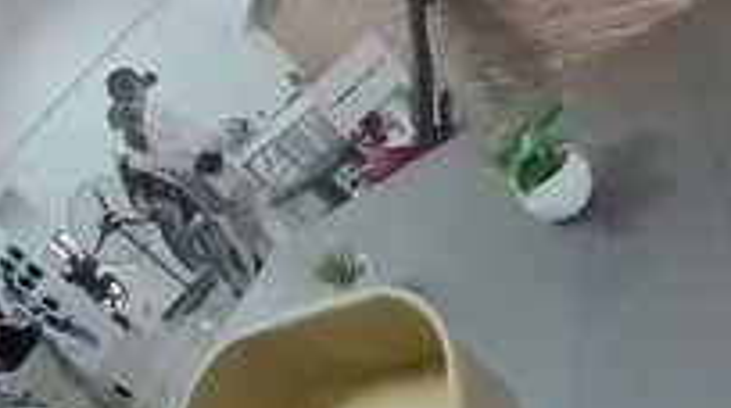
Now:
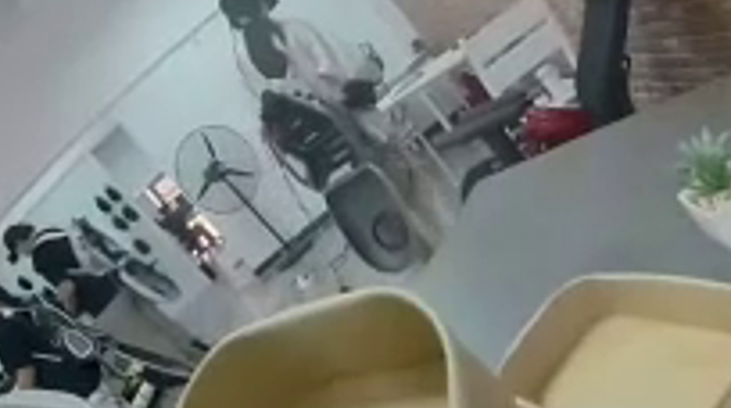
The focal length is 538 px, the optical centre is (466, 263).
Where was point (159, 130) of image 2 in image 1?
[49, 187]
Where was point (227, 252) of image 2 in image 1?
[133, 300]
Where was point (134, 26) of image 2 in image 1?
[15, 86]
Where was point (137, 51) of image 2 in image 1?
[21, 111]
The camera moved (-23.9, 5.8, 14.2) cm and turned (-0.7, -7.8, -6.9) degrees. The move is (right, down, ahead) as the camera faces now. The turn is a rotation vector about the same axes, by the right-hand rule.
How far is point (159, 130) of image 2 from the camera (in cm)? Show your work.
In image 1: (49, 187)
Lens distortion: too large to triangulate
Depth by eye ≈ 422.5 cm
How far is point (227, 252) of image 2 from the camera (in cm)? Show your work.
In image 1: (133, 300)
Lens distortion: too large to triangulate
Depth by eye ≈ 463.3 cm
